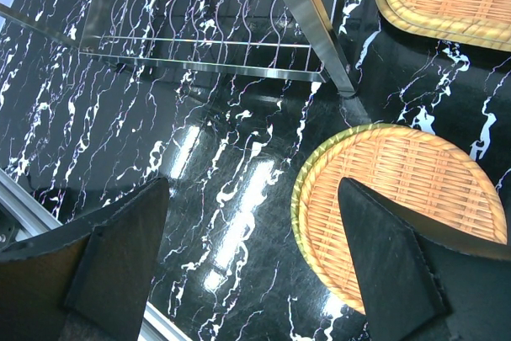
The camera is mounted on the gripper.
- Which side border of the image, left or right, has less space between it and the round woven plate at pixel (x=417, y=168)?
- Right
- From which side should air be blown at the round woven plate at pixel (x=417, y=168) to move it toward the photo's middle, right or left?
- Right
